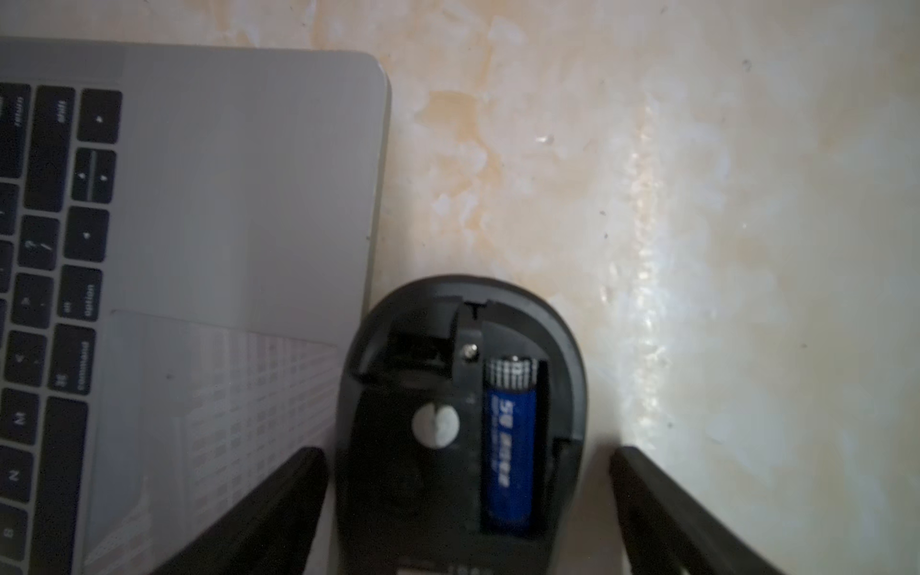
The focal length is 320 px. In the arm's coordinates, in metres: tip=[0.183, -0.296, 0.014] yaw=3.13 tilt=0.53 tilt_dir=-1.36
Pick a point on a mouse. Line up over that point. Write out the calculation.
Mouse: pixel (458, 422)
Spot straight below the gripper: (464, 465)
Gap right in the image ≈ 0.003 m
Gap up in the image ≈ 0.021 m
Image right, in the arm's axes = (cos(yaw), sin(yaw)) = (cos(3.13), sin(3.13)) = (-1.000, 0.012)
Image up, in the arm's axes = (-sin(yaw), cos(yaw)) = (-0.012, -1.000)
Move = gap right × image right + gap up × image up = 0.003 × (-1.000, 0.012) + 0.021 × (-0.012, -1.000) = (-0.003, -0.021) m
Target = tip + move = (0.183, -0.296) + (-0.003, -0.021) = (0.180, -0.317) m
Distance to move = √((-0.003)² + (-0.021)²) = 0.021 m
Already lined up (within 0.02 m)? 0.021 ≥ 0.02, so no
